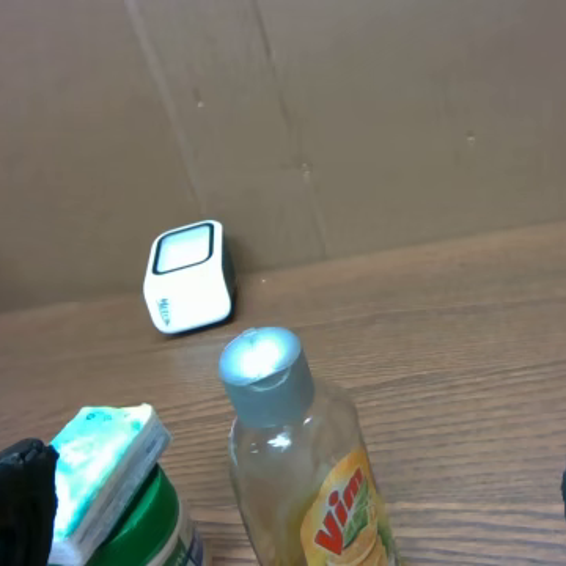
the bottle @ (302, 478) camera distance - 186 mm.
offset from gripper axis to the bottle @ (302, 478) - Left: 7 mm, down: 72 mm.
